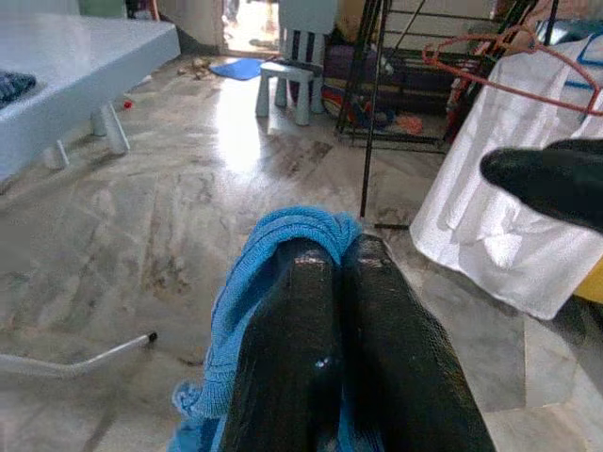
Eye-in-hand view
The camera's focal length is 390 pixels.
farthest of the spot at pixel 41,69 and the spot at pixel 238,171: the spot at pixel 238,171
closer: the spot at pixel 147,419 or the spot at pixel 441,356: the spot at pixel 441,356
3D dist the spot at pixel 105,349 to the spot at pixel 41,69: 73.8 centimeters
the spot at pixel 441,356 to the spot at pixel 256,191 straight line: 151.3 centimeters
lens-to-spot at pixel 256,191 distance: 154.9 centimeters
closest to lens, the spot at pixel 105,349 or the spot at pixel 425,346: the spot at pixel 425,346
